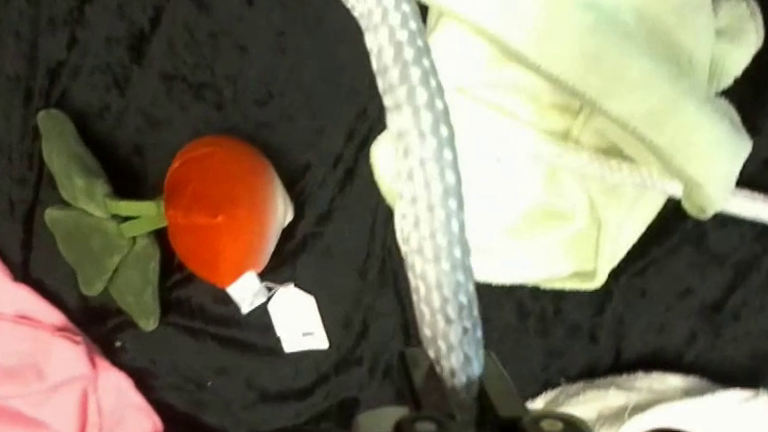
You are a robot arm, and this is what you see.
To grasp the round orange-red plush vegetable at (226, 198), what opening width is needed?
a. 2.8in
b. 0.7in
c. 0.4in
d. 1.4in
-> a
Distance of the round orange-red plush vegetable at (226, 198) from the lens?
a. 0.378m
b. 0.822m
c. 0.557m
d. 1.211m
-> a
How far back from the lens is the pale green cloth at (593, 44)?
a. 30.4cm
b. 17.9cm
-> a
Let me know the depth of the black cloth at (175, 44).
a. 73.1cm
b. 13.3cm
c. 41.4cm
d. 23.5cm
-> c
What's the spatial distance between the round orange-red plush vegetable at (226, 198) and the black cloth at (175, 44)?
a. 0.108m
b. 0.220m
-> a
